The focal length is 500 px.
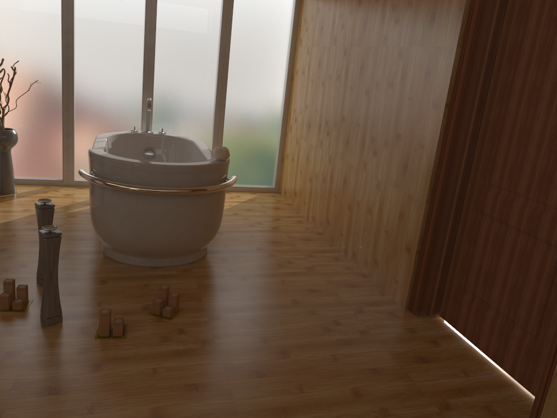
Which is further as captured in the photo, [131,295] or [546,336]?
[131,295]

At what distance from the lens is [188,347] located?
7.64 feet

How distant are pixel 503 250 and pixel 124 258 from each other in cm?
218

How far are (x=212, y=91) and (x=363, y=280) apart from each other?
99.4 inches

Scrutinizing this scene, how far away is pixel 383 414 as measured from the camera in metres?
2.02

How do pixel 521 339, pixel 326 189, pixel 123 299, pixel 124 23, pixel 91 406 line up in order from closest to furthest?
pixel 91 406 < pixel 521 339 < pixel 123 299 < pixel 326 189 < pixel 124 23

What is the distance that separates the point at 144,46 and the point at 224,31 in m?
0.75

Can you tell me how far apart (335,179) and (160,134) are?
5.37ft

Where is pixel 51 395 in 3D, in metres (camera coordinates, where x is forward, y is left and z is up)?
(1.91, 0.87, -0.71)

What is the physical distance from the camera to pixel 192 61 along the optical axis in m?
4.71

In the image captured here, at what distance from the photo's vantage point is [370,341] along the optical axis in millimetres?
2567

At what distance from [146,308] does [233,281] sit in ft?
2.00

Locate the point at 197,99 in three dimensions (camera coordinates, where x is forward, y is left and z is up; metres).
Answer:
(4.82, 0.78, 1.06)

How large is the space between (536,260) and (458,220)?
56cm

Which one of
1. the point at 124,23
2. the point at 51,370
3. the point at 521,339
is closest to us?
the point at 51,370

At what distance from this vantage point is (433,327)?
278 centimetres

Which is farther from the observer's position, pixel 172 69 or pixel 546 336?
pixel 172 69

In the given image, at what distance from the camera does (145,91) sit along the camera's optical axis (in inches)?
182

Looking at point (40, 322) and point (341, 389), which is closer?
point (341, 389)

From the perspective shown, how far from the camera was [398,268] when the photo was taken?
3.03 metres

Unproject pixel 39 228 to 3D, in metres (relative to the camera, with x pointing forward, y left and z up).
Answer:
(2.69, 1.29, -0.11)

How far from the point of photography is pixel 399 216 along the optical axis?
303cm

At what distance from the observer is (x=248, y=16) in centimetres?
473
